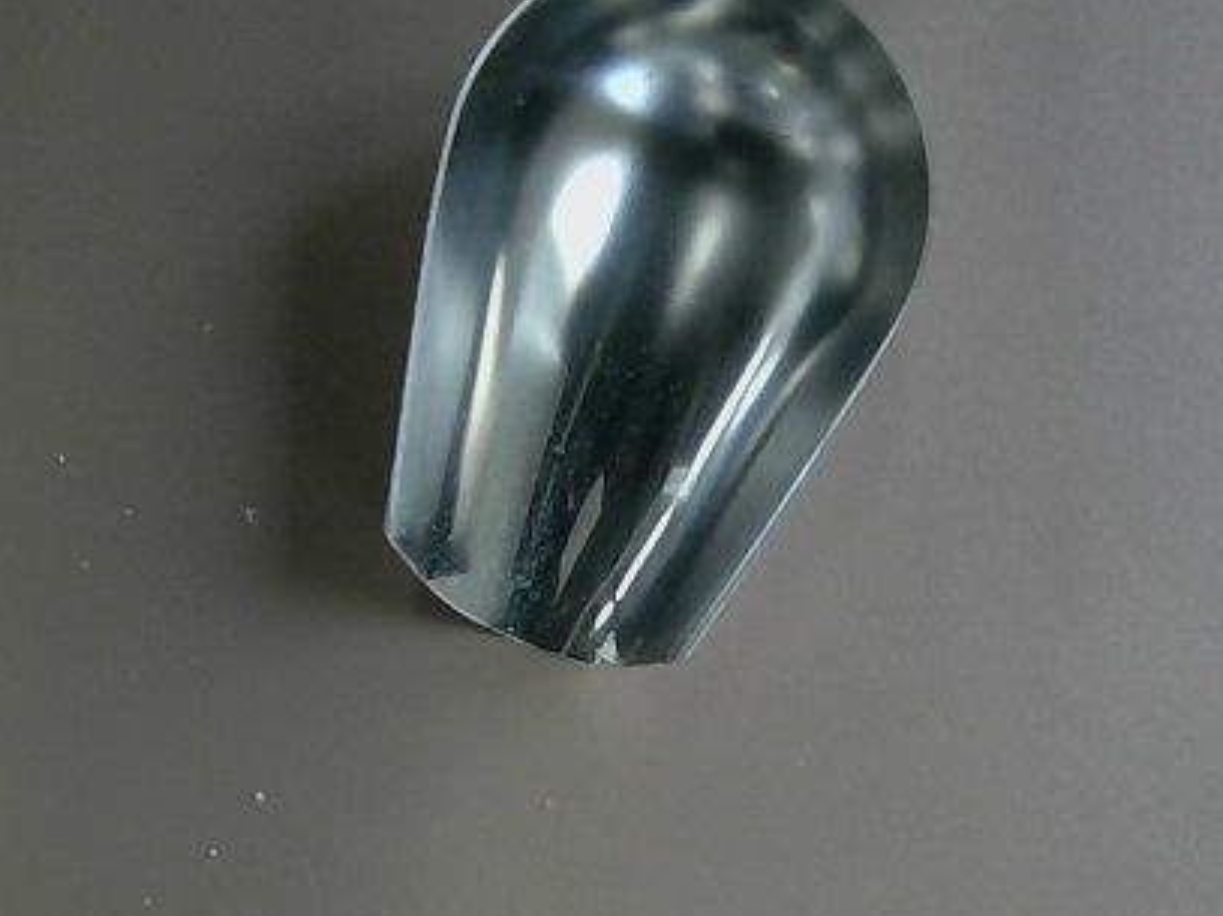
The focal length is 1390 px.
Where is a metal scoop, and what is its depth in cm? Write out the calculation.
Location: (674, 244)
Edge pixels: (432, 224), (897, 317)
Size in pixels = √((897 − 432)² + (317 − 224)²) = 474 px
Physical size ≈ 9.6 cm
Distance from the camera = focal length × physical size ÷ size in pixels = 1390 × 9.6 ÷ 474 = 28.2 cm
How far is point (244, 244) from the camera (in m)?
0.314
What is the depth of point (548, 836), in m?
0.320
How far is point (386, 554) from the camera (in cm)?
31.7
